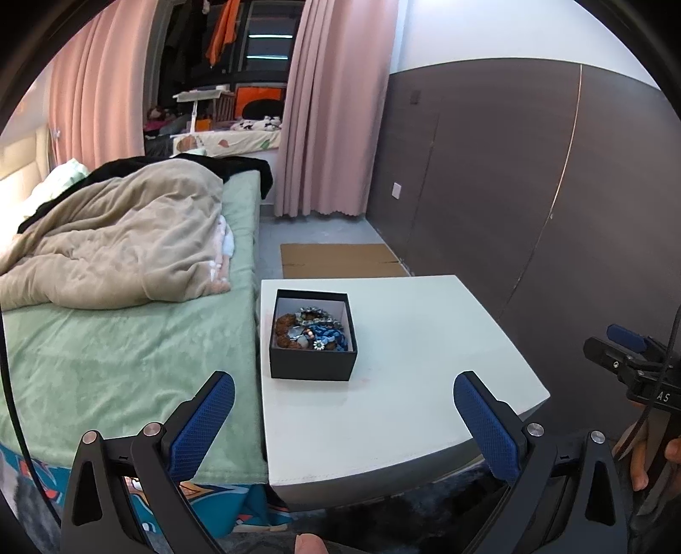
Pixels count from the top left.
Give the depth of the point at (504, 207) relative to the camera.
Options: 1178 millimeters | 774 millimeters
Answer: 774 millimeters
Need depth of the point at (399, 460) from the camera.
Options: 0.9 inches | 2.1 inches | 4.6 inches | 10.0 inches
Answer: 10.0 inches
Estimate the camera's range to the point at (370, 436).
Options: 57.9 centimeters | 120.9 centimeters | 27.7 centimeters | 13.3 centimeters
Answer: 27.7 centimeters
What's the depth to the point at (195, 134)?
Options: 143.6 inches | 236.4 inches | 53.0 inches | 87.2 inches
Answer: 53.0 inches
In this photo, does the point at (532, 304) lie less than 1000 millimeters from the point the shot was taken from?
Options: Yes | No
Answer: Yes
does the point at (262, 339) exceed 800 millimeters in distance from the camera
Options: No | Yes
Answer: No
